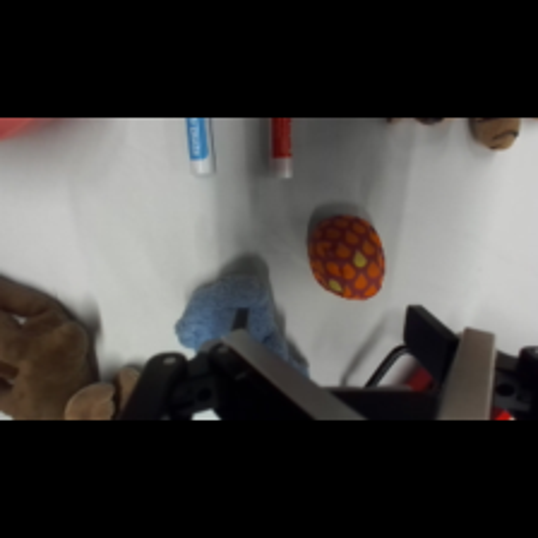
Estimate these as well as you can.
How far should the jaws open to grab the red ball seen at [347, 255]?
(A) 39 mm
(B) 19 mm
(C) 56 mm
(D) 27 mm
C
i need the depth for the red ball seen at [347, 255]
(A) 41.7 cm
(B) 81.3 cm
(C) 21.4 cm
C
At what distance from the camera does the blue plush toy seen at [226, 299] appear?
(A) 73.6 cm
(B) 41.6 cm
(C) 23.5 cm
C
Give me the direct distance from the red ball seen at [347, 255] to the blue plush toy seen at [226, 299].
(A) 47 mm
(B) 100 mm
B
